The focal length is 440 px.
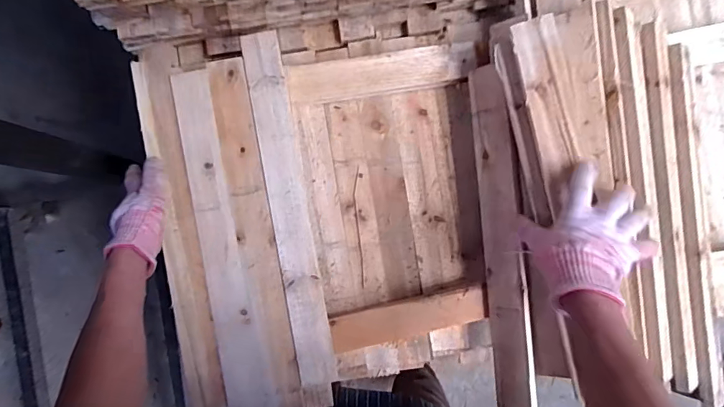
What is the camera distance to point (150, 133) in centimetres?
59.2

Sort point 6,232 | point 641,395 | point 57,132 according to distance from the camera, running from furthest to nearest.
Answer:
point 57,132, point 6,232, point 641,395

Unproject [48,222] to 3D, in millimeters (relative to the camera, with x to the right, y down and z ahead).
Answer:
(-866, 53, 1140)

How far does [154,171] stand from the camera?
0.564m

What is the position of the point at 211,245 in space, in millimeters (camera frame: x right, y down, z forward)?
(-209, 58, 593)

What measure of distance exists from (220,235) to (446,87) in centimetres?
40.6

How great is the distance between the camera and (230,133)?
60.9 cm

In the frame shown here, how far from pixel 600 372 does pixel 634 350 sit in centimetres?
3.6

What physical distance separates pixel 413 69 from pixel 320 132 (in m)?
0.163

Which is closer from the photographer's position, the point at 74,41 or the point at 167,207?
the point at 167,207

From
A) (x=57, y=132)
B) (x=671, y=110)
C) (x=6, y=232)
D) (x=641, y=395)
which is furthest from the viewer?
(x=57, y=132)

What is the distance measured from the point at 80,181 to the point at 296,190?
90.3 cm

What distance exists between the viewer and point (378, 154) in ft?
2.279

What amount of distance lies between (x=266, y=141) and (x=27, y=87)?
1.077 metres

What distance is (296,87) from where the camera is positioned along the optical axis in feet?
2.062

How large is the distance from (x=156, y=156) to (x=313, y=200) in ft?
0.760

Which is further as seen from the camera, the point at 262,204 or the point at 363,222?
the point at 363,222

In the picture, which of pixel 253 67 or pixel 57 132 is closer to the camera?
pixel 253 67

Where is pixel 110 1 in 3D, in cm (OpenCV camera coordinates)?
(-29.0, -23.3, 49.6)

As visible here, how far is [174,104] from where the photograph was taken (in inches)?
23.44

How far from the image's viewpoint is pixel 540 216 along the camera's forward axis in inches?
24.10

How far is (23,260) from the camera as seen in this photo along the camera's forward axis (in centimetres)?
109.4

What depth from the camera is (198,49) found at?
2.201 ft
